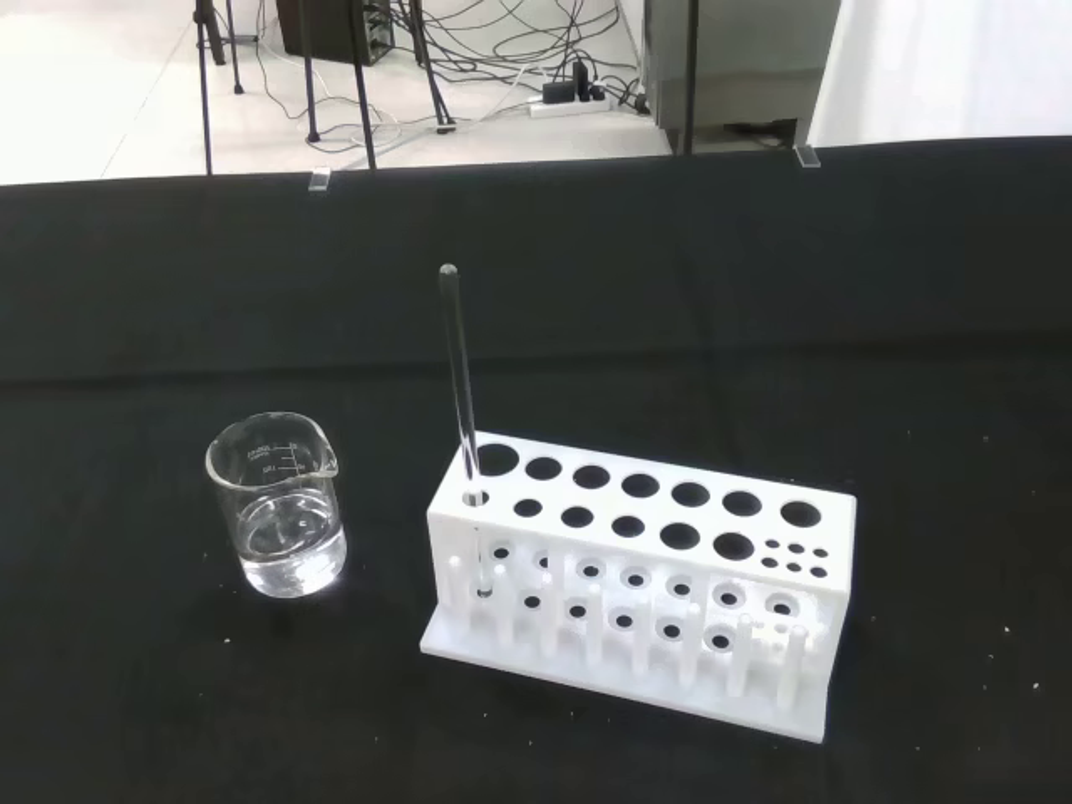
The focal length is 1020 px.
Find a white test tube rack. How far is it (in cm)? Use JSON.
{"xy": [660, 585], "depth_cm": 55.4}
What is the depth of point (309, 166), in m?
2.616
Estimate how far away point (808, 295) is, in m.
0.865
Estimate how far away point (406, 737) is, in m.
0.559
